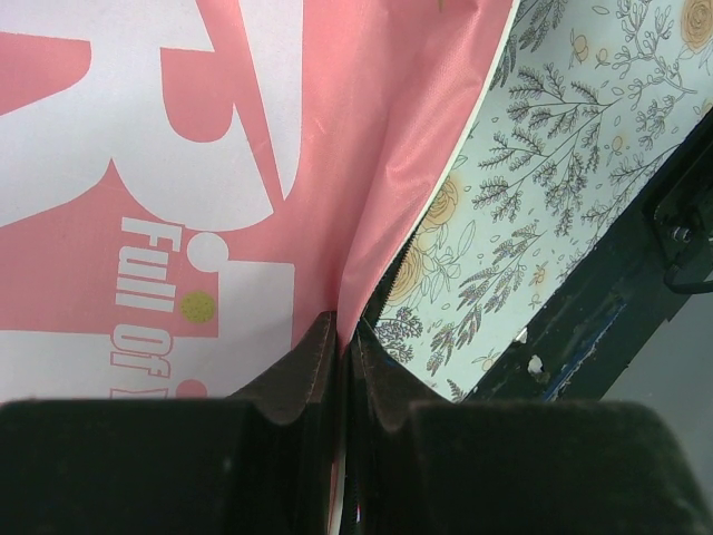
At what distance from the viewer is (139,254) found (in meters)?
0.131

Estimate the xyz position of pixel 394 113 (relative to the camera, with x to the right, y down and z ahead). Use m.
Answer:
(0.014, -0.045, 0.125)

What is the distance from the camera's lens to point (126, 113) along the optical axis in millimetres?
121

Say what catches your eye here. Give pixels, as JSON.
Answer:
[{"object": "zip", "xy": [399, 263]}]

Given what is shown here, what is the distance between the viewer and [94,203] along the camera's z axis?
0.123m

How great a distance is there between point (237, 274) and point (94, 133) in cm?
5.6

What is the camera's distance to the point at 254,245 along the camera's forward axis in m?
0.138

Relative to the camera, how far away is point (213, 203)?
132 mm

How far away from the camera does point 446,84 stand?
11.7 centimetres

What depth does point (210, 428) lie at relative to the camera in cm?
3.4

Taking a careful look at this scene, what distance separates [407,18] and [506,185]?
13.5 centimetres

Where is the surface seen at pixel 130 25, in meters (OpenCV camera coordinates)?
(-0.059, -0.067, 0.117)

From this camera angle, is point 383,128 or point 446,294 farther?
point 446,294

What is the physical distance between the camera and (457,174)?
0.224m

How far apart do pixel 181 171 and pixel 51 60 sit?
4.2cm

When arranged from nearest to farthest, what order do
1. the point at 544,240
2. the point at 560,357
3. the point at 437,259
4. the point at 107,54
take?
the point at 107,54
the point at 437,259
the point at 544,240
the point at 560,357

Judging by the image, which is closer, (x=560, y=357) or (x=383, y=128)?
(x=383, y=128)

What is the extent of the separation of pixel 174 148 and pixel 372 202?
2.34 inches
